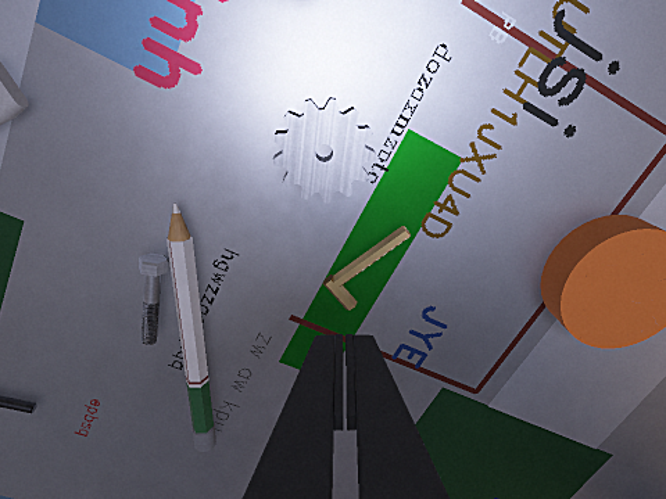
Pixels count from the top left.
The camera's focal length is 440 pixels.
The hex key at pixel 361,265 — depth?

6.7 inches

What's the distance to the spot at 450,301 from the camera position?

7.3 inches

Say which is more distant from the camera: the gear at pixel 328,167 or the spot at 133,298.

the spot at 133,298

